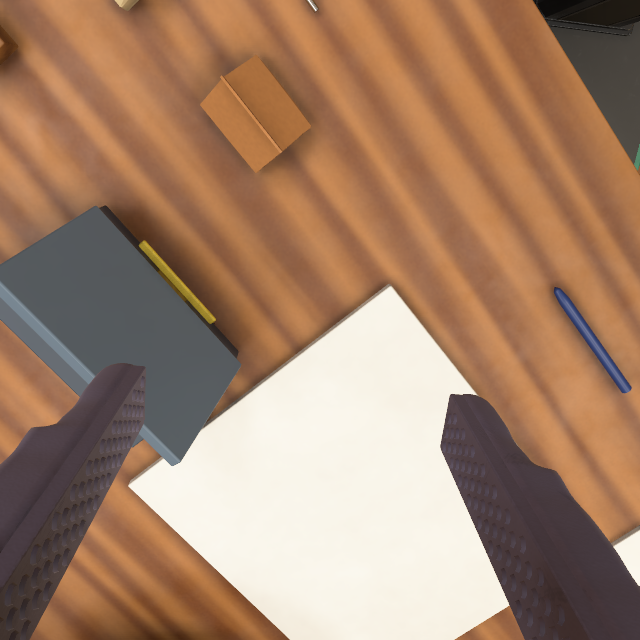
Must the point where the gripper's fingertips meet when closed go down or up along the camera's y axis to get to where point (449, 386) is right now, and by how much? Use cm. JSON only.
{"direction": "down", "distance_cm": 4.8}

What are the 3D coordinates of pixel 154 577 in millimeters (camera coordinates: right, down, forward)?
(-200, 312, 743)

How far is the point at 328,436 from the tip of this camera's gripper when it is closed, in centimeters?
52.0

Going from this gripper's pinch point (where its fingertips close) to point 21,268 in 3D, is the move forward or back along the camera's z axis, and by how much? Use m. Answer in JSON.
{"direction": "forward", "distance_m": 0.290}

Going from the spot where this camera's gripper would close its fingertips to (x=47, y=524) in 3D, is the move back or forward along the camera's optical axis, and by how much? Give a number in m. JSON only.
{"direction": "back", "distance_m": 0.068}

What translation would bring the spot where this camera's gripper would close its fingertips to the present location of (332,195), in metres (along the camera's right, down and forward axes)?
(0.019, -0.147, 0.440)

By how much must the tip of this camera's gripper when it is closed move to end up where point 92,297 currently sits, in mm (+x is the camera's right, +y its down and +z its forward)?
(-178, -42, 329)

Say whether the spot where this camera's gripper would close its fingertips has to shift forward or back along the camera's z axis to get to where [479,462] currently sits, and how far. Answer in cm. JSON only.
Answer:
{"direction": "back", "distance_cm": 2.9}

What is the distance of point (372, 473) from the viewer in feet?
2.269

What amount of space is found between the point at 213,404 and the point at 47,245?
190mm

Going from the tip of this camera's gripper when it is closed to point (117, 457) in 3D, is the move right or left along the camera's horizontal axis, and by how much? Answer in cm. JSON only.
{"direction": "left", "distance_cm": 3.9}

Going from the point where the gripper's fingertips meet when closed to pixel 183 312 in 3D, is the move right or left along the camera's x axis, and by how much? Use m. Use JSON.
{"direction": "left", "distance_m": 0.121}

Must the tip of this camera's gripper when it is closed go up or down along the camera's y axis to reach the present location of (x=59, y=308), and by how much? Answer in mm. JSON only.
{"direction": "up", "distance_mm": 33}

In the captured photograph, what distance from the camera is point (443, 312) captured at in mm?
647

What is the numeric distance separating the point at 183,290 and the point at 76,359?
0.145 meters

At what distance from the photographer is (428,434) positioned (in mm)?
678

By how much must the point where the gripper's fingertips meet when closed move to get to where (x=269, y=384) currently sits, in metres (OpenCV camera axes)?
(-0.048, 0.045, 0.488)

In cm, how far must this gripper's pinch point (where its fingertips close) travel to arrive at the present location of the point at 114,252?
41.9

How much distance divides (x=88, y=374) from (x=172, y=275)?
14.5 cm

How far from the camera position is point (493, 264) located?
632mm
